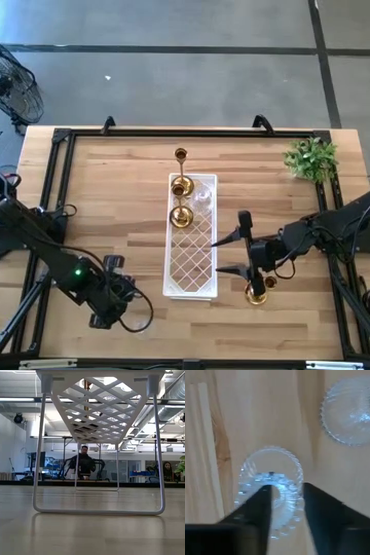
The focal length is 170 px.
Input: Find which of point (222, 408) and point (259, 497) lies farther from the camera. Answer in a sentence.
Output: Seen from the camera, of point (222, 408) and point (259, 497) the further one is point (222, 408).
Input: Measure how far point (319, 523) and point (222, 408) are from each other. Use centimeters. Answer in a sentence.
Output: Going straight from point (319, 523) to point (222, 408) covers 14.9 cm.
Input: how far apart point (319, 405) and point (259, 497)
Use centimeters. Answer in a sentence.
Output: The Euclidean distance from point (319, 405) to point (259, 497) measures 13.2 cm.
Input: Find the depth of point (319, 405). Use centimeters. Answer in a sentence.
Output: From the look of it, point (319, 405) is 17.5 cm from the camera.
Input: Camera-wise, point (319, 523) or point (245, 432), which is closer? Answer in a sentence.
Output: Depth-wise, of point (319, 523) and point (245, 432), the nearer is point (319, 523).
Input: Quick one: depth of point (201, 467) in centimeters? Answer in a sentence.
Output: Point (201, 467) is at a depth of 17.8 cm.
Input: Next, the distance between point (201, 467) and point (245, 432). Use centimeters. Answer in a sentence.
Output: From point (201, 467) to point (245, 432) it is 6.2 cm.
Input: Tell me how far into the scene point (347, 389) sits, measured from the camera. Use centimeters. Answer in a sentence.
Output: Point (347, 389) sits 17.4 cm from the camera.
